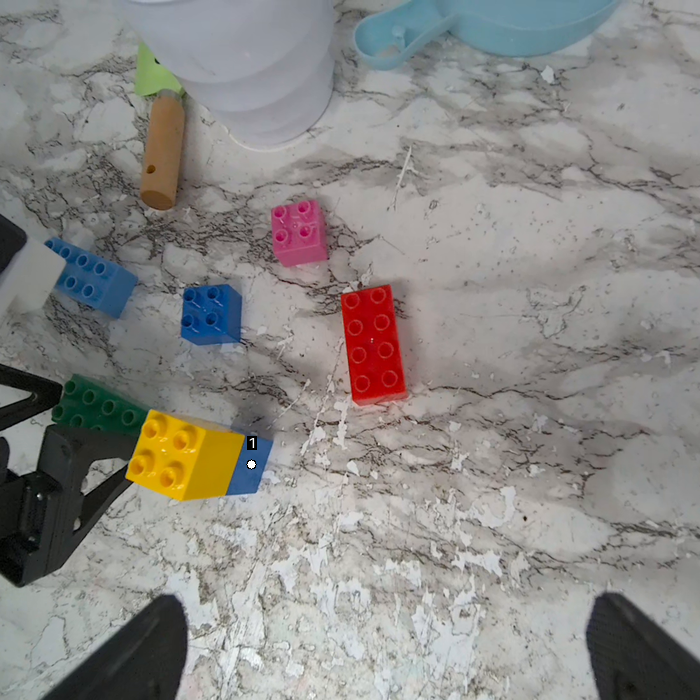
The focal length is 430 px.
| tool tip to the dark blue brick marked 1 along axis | 140 mm. |
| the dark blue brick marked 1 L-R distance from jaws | 74 mm to the left. |
